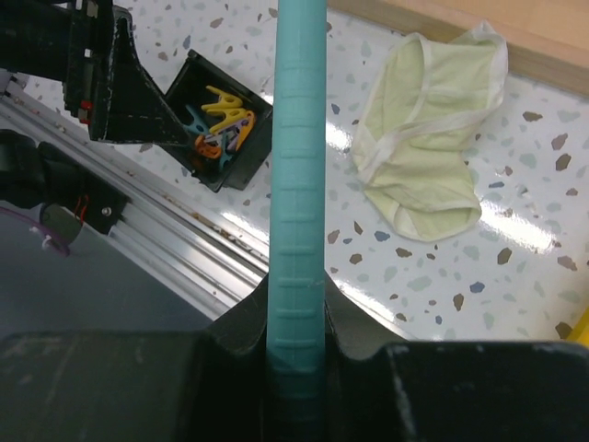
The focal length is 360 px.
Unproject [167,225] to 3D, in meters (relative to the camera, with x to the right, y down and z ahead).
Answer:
(-0.195, -0.002, 0.526)

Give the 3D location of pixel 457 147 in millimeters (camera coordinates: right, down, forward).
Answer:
(174, -88, 402)

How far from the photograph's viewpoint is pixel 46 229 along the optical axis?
583 millimetres

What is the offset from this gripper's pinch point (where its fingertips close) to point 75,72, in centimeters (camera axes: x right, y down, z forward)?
(-17.1, -13.6, 12.4)

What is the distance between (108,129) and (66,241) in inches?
14.58

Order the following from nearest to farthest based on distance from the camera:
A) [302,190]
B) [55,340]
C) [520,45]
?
1. [55,340]
2. [302,190]
3. [520,45]

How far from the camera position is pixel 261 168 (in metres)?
0.49

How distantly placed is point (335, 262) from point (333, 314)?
0.37 metres

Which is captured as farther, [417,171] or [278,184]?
[417,171]

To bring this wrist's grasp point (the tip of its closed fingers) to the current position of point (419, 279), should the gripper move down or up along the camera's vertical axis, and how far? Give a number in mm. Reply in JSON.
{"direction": "down", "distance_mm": 44}

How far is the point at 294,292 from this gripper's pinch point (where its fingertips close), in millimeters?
81

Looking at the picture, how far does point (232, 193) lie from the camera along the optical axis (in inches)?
19.69

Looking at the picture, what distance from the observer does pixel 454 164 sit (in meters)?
0.41

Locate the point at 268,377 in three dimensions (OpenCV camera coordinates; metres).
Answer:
(-0.007, 0.032, 0.077)

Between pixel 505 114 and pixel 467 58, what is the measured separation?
0.264ft

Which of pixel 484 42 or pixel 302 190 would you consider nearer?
pixel 302 190

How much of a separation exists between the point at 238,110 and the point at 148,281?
0.911 feet

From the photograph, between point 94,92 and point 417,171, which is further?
point 417,171

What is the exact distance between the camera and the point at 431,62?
1.297 ft

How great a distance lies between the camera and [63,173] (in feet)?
1.72

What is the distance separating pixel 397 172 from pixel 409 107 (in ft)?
0.31

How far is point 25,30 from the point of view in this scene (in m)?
0.26

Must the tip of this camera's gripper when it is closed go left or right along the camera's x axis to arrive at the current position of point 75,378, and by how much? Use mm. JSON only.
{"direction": "left", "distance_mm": 19}

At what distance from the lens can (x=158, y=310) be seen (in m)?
0.52

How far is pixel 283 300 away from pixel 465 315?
0.40 m

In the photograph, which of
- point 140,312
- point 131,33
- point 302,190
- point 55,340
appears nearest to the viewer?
point 55,340

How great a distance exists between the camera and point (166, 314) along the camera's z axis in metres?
0.52
